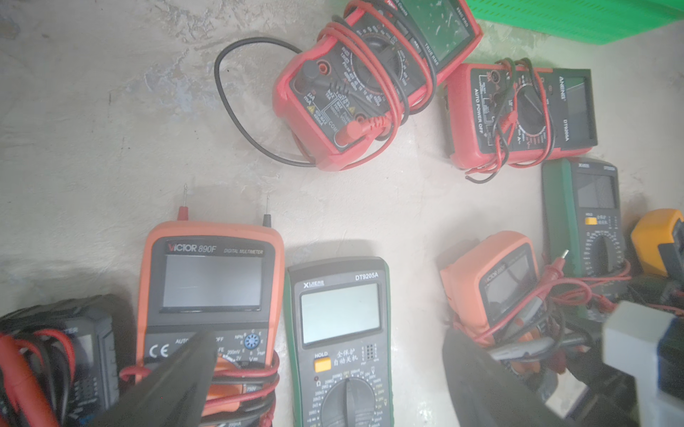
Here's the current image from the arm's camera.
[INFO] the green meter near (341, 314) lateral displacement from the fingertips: 0.8 centimeters right
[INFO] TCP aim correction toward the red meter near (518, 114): 17.3 centimeters right, 6.0 centimeters up
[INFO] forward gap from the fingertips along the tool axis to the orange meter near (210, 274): 4.7 centimeters
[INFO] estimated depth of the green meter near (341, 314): 18.0 centimeters
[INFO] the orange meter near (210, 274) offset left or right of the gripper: 7.1 centimeters left
